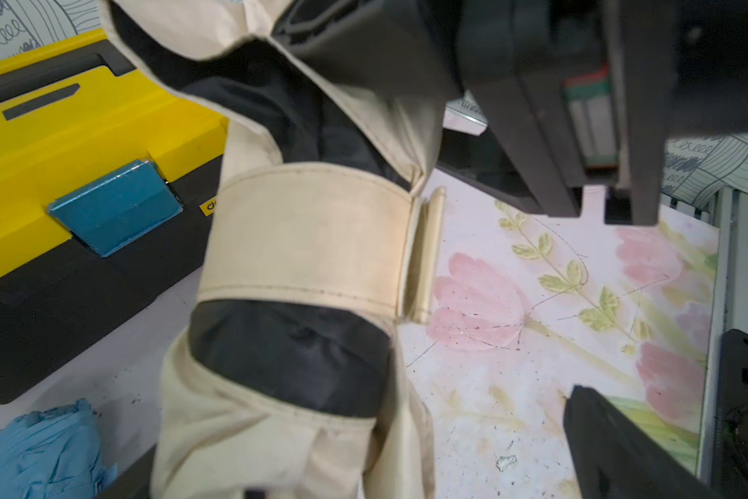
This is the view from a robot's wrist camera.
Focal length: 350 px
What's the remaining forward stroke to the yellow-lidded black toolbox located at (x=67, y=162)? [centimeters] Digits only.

16.0

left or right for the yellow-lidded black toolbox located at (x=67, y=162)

left

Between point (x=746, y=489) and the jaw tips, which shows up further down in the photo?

point (x=746, y=489)

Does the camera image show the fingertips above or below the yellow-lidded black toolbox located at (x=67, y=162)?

below

